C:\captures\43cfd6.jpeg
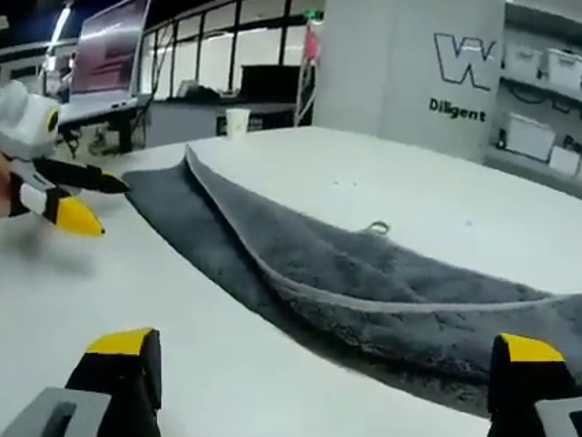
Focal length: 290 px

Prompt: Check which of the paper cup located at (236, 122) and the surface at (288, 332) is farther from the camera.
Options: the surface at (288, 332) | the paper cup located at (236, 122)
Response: the paper cup located at (236, 122)

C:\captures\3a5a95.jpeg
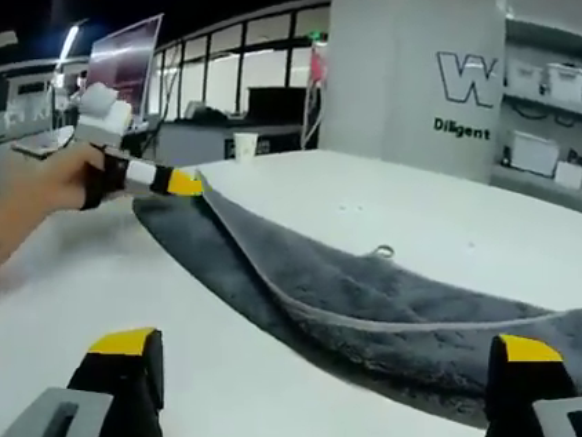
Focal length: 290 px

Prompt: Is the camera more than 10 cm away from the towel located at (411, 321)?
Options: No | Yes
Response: Yes

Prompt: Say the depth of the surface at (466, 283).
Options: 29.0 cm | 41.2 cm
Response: 29.0 cm

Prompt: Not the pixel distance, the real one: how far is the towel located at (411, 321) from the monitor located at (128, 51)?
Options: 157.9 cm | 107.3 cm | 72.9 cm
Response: 72.9 cm

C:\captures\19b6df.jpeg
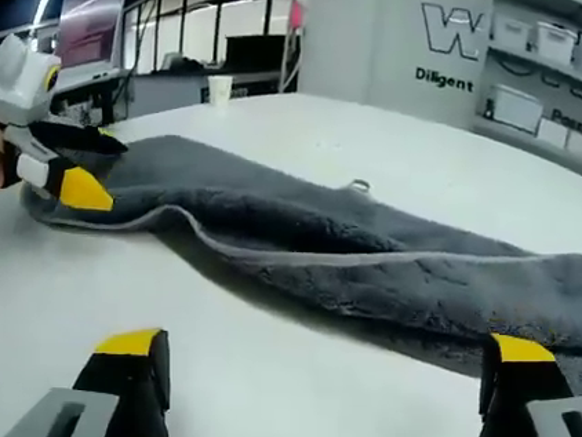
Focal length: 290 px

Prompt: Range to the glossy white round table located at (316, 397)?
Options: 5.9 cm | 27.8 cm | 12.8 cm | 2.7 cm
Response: 12.8 cm

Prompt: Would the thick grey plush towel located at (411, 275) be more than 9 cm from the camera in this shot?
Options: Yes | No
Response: Yes

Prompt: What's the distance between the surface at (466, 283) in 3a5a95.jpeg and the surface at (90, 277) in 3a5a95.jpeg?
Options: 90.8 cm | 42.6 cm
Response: 42.6 cm

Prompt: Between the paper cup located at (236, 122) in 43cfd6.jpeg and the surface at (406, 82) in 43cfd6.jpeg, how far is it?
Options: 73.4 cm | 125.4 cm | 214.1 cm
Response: 214.1 cm

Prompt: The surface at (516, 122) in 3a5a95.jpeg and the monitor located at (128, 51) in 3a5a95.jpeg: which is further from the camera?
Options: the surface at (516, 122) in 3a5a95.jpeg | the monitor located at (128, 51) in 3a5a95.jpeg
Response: the surface at (516, 122) in 3a5a95.jpeg

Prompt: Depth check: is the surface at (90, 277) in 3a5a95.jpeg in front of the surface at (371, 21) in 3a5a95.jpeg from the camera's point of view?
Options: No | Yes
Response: Yes

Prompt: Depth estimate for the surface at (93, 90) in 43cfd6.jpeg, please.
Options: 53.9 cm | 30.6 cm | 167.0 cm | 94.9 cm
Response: 53.9 cm

